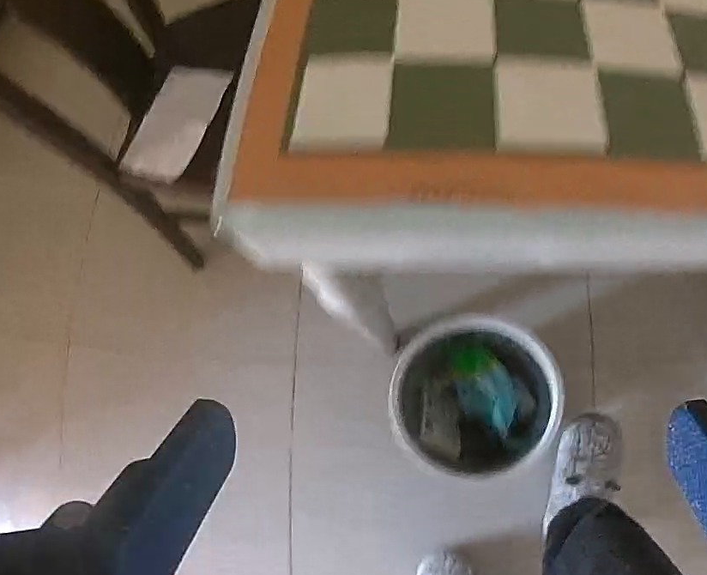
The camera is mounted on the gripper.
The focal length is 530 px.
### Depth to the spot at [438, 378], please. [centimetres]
79 centimetres.

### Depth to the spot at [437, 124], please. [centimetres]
31 centimetres.

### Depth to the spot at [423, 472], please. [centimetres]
90 centimetres.

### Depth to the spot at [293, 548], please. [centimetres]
90 centimetres.

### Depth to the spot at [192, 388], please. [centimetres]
101 centimetres.

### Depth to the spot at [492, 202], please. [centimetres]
29 centimetres.

